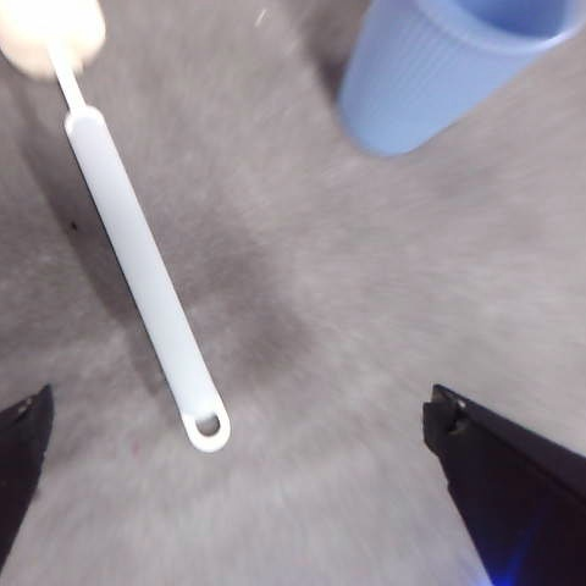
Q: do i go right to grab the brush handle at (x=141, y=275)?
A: No
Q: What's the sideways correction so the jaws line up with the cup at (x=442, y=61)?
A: Right: 84 mm
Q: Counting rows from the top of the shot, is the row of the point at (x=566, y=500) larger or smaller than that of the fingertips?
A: Larger
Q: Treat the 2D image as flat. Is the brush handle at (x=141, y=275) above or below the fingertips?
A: Above
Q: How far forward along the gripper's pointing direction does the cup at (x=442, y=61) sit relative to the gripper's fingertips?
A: 138 mm
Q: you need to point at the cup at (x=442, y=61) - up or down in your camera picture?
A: Up
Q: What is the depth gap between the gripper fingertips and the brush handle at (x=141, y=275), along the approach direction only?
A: 122 mm
